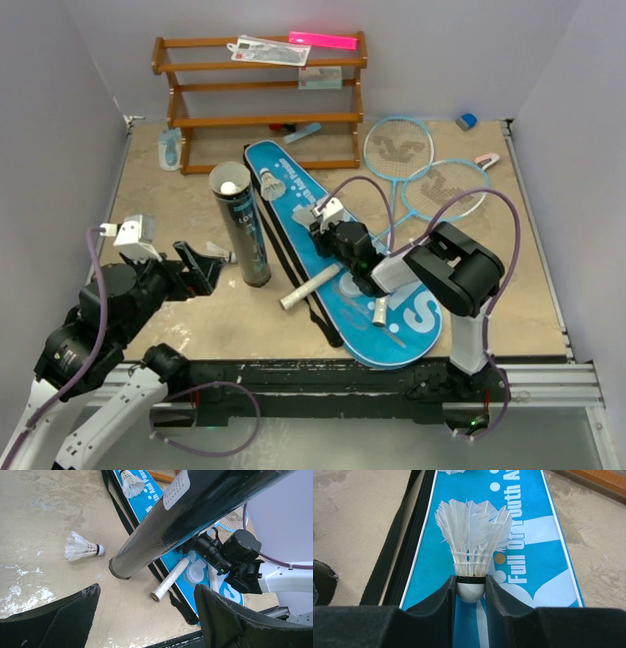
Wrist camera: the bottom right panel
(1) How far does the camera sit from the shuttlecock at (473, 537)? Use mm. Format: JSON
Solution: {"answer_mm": 124}
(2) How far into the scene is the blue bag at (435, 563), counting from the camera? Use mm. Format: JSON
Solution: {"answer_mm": 171}
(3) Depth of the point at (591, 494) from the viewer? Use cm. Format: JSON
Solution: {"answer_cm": 22.3}
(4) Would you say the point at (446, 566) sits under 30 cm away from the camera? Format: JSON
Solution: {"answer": true}
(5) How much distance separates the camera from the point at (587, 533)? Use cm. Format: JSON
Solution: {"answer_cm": 20.1}
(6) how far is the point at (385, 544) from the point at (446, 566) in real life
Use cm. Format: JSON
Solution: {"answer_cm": 8.0}
